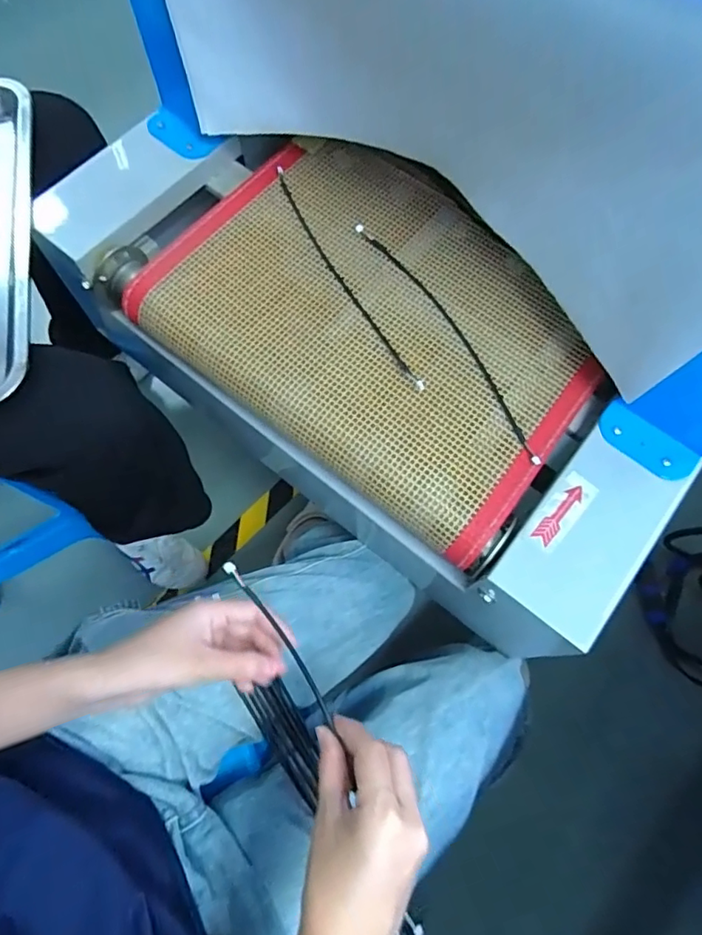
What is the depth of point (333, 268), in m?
0.507
